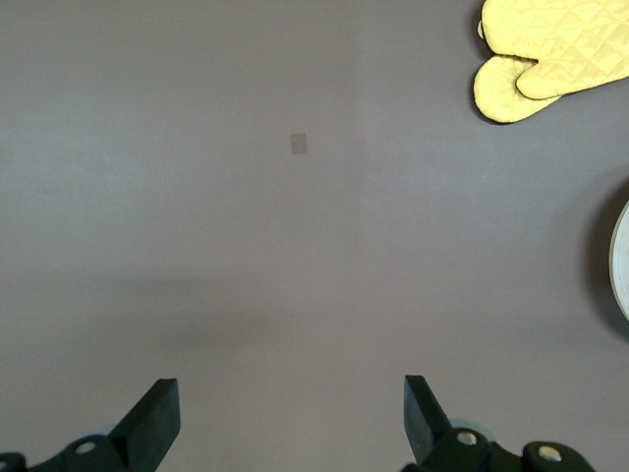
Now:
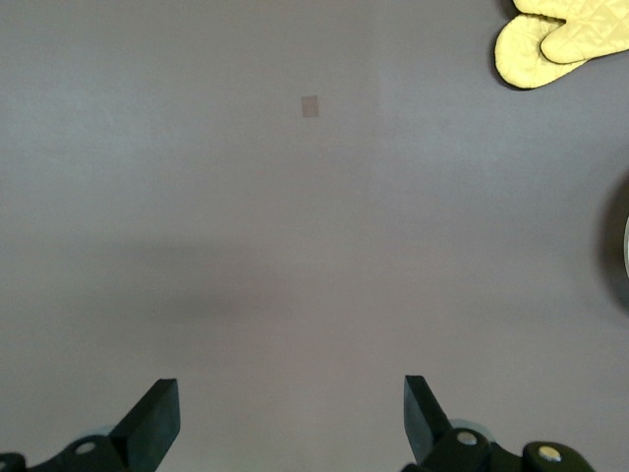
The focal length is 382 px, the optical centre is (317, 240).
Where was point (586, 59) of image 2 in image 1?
[560, 95]
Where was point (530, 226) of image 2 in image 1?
[517, 254]
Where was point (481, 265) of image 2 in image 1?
[471, 294]
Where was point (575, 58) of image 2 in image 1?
[549, 94]
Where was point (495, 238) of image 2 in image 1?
[484, 266]
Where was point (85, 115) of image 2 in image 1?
[83, 156]
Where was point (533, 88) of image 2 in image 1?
[512, 123]
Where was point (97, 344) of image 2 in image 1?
[90, 381]
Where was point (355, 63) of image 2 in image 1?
[341, 102]
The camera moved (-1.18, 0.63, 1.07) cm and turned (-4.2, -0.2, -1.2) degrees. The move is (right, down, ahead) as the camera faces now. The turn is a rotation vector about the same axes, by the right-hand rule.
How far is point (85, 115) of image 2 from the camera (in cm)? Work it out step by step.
Match in image 1: (83, 156)
Lens distortion: small
Without the rotation = (83, 156) rotated by (4.2, 0.2, 1.2) degrees = (82, 121)
Shift in y = 121 - 115 = 6 px, too small to triangulate
Estimated depth: about 55.5 cm
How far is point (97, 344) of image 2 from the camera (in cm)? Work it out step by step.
Match in image 1: (90, 381)
Lens distortion: small
Without the rotation = (90, 381) rotated by (4.2, 0.2, 1.2) degrees = (95, 345)
Shift in x = 95 - 97 = -2 px, too small to triangulate
Estimated depth: about 61.1 cm
